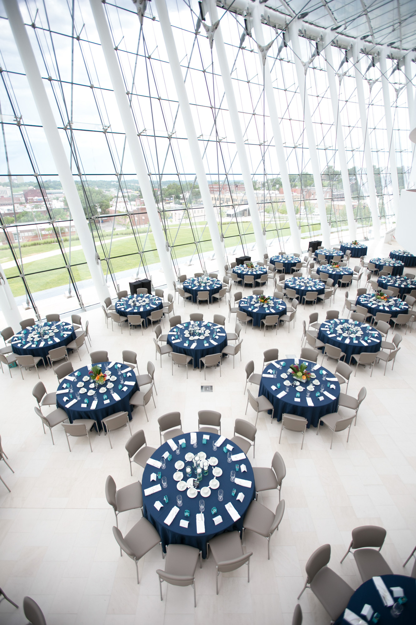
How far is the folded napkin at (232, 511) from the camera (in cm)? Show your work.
Edges: (226, 503), (237, 519)
Physical size ≈ 30.2 cm
Apparent size = sqrt((237 - 226)^2 + (519 - 503)^2) = 19 px
Focal length ≈ 290 px
Distance from the camera = focal length * physical size / apparent size = 290 * 30.2 / 19 = 460.9 cm
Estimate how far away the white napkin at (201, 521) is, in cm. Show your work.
Edges: (199, 513), (201, 533)
Physical size ≈ 30.7 cm
Apparent size = sqrt((201 - 199)^2 + (533 - 513)^2) = 20 px
Distance from the camera = focal length * physical size / apparent size = 290 * 30.7 / 20 = 445.1 cm
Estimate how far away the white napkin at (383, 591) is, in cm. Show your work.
Edges: (376, 576), (390, 606)
Physical size ≈ 41.8 cm
Apparent size = sqrt((390 - 376)^2 + (606 - 576)^2) = 33 px
Distance from the camera = focal length * physical size / apparent size = 290 * 41.8 / 33 = 367.3 cm
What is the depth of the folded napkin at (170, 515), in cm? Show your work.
Edges: (177, 506), (166, 524)
Physical size ≈ 32.0 cm
Apparent size = sqrt((177 - 166)^2 + (524 - 506)^2) = 21 px
Distance from the camera = focal length * physical size / apparent size = 290 * 32.0 / 21 = 441.9 cm
